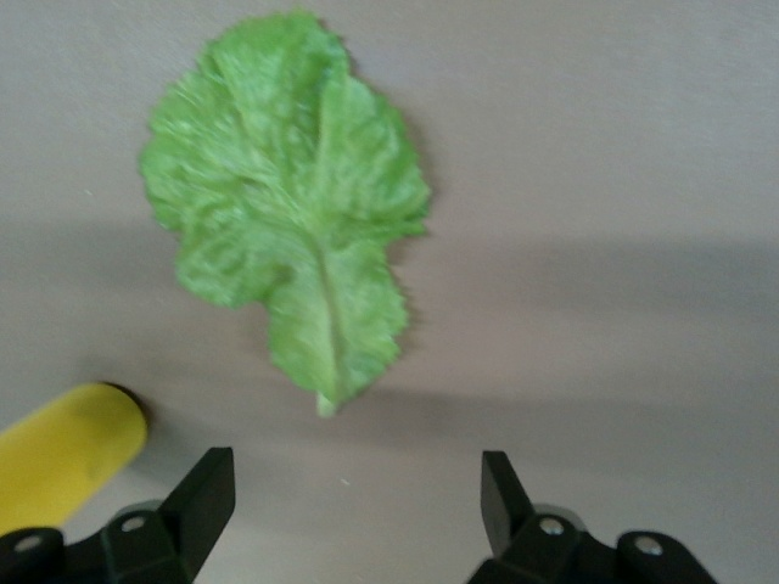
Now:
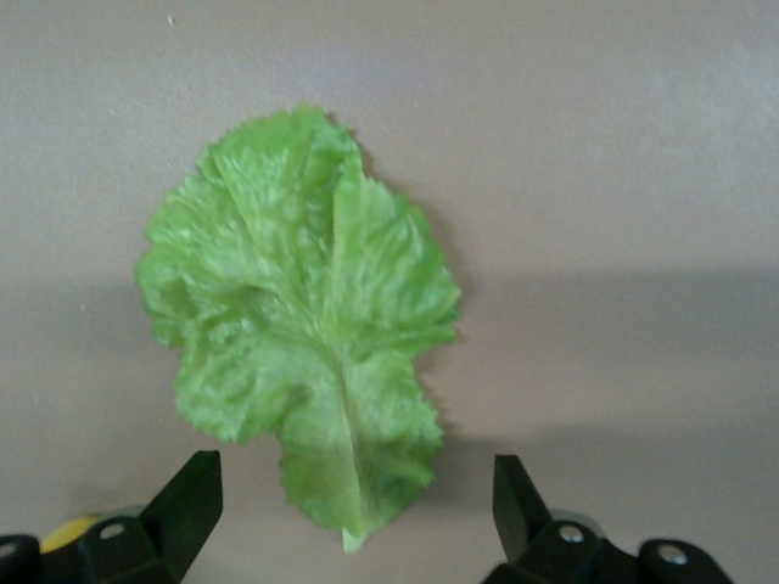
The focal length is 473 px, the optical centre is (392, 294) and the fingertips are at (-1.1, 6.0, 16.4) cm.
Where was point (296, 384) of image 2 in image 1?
[283, 265]
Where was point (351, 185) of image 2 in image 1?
[337, 85]
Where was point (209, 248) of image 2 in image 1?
[207, 140]
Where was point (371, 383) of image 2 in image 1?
[348, 269]
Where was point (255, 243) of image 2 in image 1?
[249, 137]
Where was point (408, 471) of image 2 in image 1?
[376, 348]
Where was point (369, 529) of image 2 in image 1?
[341, 398]
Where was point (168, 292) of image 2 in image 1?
[169, 179]
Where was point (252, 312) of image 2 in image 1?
[245, 202]
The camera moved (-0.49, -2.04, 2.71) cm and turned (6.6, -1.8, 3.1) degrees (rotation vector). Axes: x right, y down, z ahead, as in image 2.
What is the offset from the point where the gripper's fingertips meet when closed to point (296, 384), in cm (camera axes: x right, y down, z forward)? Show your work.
Same point in image 1: (283, 265)
Lens distortion: small
Without the rotation = (283, 265) rotated by (-6.6, 1.8, -3.1) degrees = (299, 325)
Parallax in y = 325 − 384 = -59 px
Pixels from centre = 325 − 294 = 31 px
Depth = (focal length × move down − pixels from centre × move ahead) / parallax = (473 × (-2.04) − 31 × 2.71) / (-59) = (-964.92 − 84.01) / (-59) = -1048.93 / (-59) = 17.8 cm
Right of the camera = (x − centre x) × depth / focal length = (296 − 392) × 17.8 / 473 = -3.6 cm
Down from the camera = (y − centre y) × depth / focal length = (384 − 294) × 17.8 / 473 = 3.4 cm
Offset = (right, down, depth) − fingertips = (-3.6, 3.4, 17.8) − (-1.1, 6.0, 16.4) = (-2.5, -2.6, 1.4) cm
Between the fingers? no
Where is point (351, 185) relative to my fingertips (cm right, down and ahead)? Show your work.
Same point in image 1: (337, 85)
Lens distortion: small
Without the rotation = (337, 85) rotated by (-6.6, 1.8, -3.1) degrees = (345, 150)
Parallax in y = 150 − 185 = -35 px
Pixels from centre = 150 − 294 = -144 px
Depth = (focal length × move down − pixels from centre × move ahead) / parallax = (473 × (-2.04) − (-144) × 2.71) / (-35) = (-964.92 − (-390.24)) / (-35) = -574.68 / (-35) = 16.4 cm
Right of the camera = (x − centre x) × depth / focal length = (351 − 392) × 16.4 / 473 = -1.4 cm
Down from the camera = (y − centre y) × depth / focal length = (185 − 294) × 16.4 / 473 = -3.8 cm
Offset = (right, down, depth) − fingertips = (-1.4, -3.8, 16.4) − (-1.1, 6.0, 16.4) = (-0.3, -9.8, 0.0) cm
Between the fingers? no
